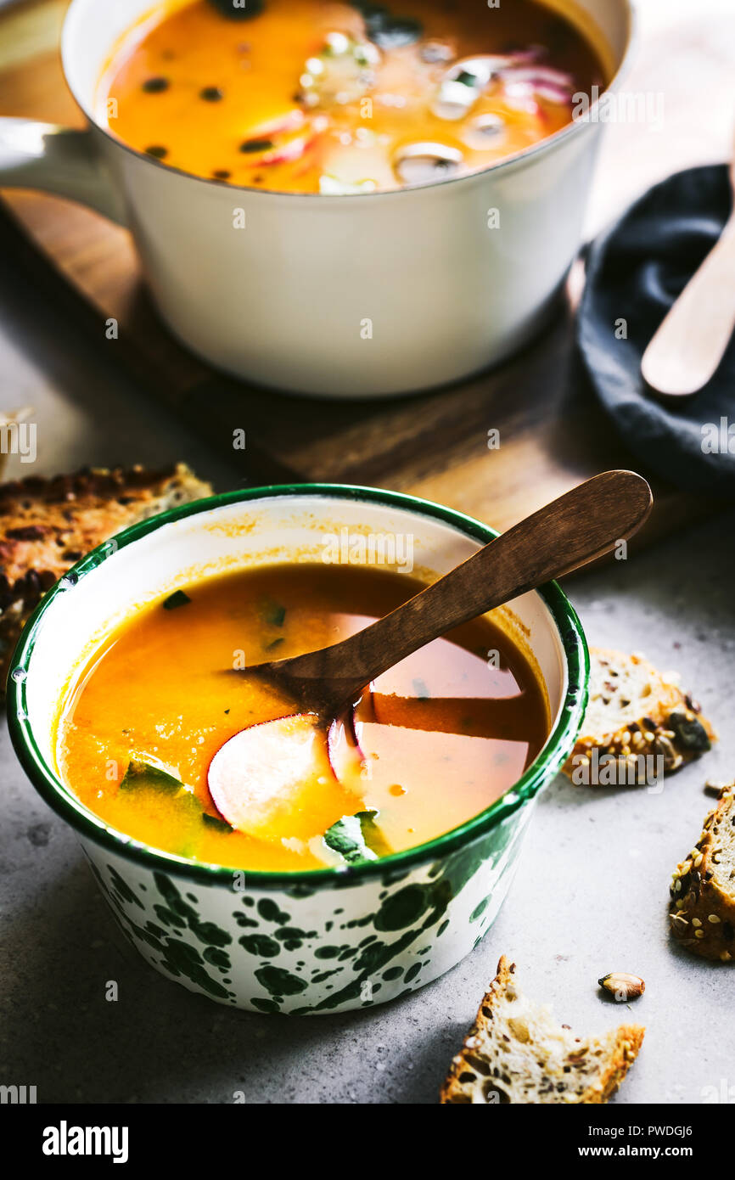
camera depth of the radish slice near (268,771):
39.8 cm
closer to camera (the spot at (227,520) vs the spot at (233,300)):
the spot at (227,520)
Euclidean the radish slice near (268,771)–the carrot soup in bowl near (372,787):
2.3 cm
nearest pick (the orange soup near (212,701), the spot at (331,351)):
the orange soup near (212,701)
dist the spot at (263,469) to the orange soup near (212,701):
13.9 cm
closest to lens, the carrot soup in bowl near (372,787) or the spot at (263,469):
the carrot soup in bowl near (372,787)
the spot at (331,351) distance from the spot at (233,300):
3.1 cm
